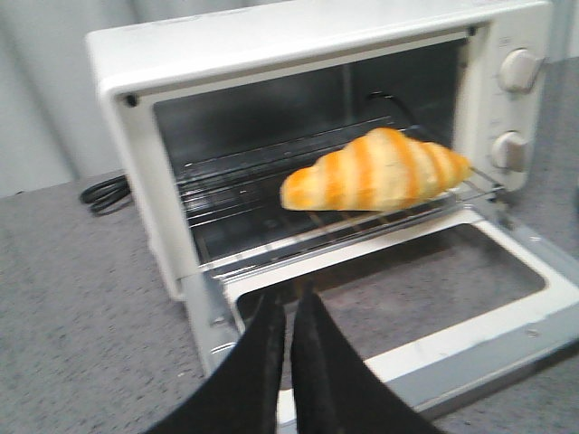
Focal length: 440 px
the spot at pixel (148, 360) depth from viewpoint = 335 mm
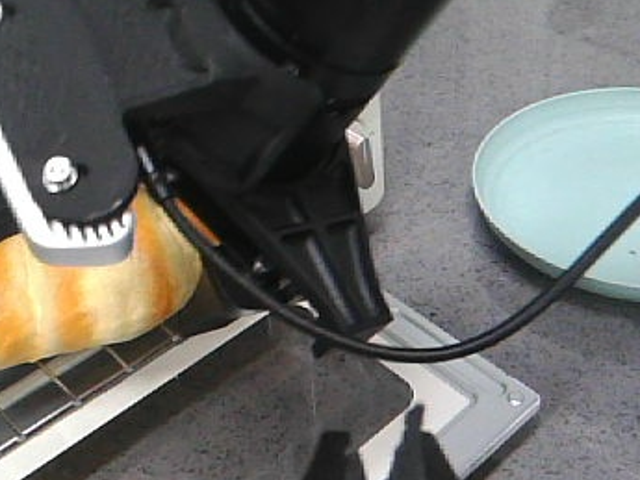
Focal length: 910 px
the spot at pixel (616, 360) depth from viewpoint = 443 mm
